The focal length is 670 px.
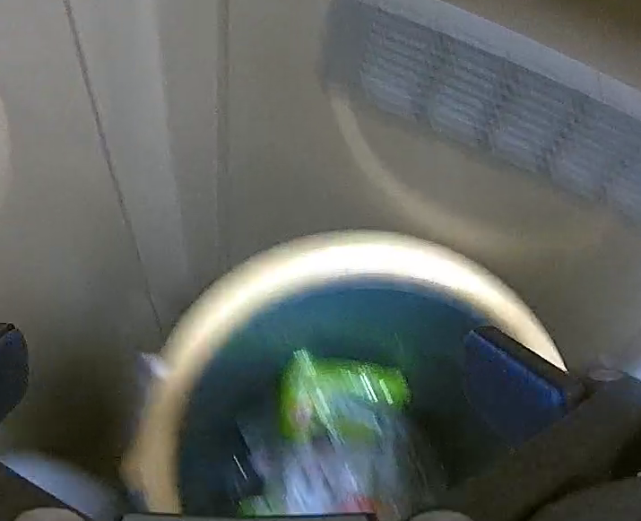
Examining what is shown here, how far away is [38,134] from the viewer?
0.31 meters

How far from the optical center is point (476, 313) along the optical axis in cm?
46.7

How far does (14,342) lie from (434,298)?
37.1 centimetres

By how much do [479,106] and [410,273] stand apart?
5.91 inches

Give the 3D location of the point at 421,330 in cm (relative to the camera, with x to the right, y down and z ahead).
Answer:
(8.0, 5.6, 52.1)

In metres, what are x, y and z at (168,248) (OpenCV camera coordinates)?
(-0.141, -0.010, 0.613)

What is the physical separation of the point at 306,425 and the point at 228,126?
0.901 ft

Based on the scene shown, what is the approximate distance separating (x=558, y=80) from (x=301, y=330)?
0.30 metres

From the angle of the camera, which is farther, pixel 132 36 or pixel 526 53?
pixel 132 36

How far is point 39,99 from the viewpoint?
0.959 ft

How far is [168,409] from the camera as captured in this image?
1.333 ft

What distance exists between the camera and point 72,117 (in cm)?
33.3

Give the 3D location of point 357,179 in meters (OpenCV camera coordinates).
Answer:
(0.025, -0.054, 0.447)

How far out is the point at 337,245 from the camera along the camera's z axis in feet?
1.51

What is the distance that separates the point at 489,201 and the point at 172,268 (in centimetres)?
34.9

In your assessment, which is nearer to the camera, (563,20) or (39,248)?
(563,20)

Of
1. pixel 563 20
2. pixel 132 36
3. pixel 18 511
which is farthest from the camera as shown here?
pixel 132 36

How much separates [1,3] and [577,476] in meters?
0.25

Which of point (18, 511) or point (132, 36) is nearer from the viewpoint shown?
point (18, 511)

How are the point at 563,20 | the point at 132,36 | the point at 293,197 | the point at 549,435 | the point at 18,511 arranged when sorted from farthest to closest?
the point at 293,197, the point at 132,36, the point at 563,20, the point at 549,435, the point at 18,511

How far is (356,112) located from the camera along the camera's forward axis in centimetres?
38.4

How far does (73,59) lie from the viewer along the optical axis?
1.005ft

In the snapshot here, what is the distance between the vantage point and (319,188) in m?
0.47
